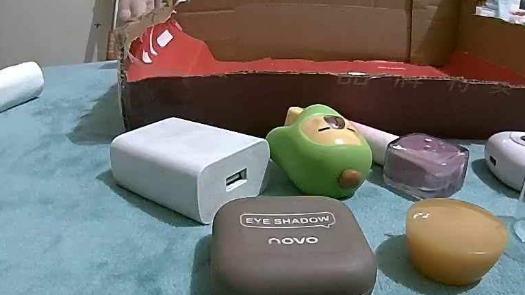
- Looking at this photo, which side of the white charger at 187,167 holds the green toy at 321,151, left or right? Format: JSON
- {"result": "right"}
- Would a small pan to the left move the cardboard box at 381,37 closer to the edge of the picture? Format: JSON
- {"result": "yes"}
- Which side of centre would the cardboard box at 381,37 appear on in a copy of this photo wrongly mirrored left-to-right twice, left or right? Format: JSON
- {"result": "right"}
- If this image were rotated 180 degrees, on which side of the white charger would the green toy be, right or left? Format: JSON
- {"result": "left"}
